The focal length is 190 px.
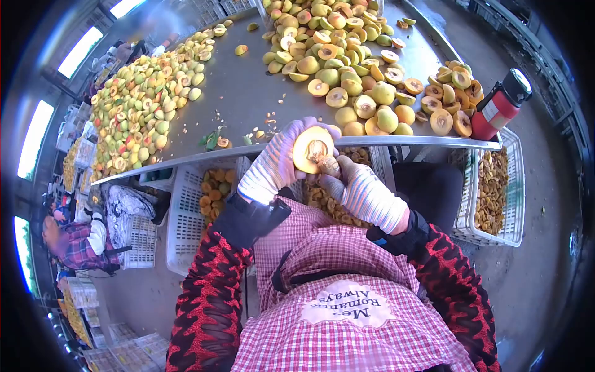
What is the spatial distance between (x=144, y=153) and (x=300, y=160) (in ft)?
2.456

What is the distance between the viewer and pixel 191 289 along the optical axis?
206 mm

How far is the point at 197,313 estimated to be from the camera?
0.554ft

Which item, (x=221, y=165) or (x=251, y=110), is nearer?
(x=251, y=110)

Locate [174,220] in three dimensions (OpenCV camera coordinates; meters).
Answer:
(-0.576, 0.127, 0.699)

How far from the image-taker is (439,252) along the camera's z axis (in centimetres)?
21.4

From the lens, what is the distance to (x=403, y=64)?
496mm

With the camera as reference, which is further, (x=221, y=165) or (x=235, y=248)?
(x=221, y=165)

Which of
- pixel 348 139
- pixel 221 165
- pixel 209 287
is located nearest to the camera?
pixel 209 287

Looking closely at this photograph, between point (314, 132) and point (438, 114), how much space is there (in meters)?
0.376

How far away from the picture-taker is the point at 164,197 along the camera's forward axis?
3.301 feet

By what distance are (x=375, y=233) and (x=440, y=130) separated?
358 millimetres

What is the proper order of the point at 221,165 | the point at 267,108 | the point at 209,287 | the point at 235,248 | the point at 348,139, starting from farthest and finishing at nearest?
1. the point at 221,165
2. the point at 267,108
3. the point at 348,139
4. the point at 235,248
5. the point at 209,287

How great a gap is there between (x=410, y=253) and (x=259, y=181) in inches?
9.50

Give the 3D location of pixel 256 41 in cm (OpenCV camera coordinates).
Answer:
(-22.3, -70.1, 66.5)

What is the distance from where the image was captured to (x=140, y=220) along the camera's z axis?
0.872m

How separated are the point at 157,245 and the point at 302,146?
4.211 ft

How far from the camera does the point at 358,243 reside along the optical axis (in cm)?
35.8

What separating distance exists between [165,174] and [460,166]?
4.521 ft

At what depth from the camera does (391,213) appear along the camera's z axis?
0.233 metres

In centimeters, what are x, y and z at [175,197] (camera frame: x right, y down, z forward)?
(-57.8, 2.6, 71.4)

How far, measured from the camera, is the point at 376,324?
154 mm
